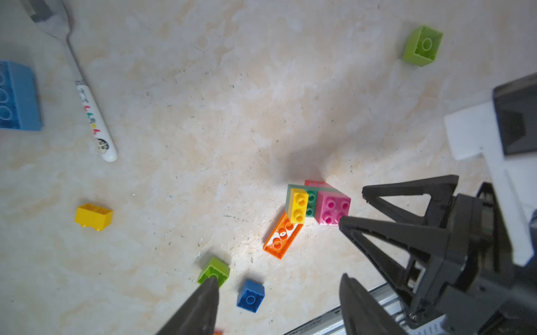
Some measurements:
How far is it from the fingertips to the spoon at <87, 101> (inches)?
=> 10.9
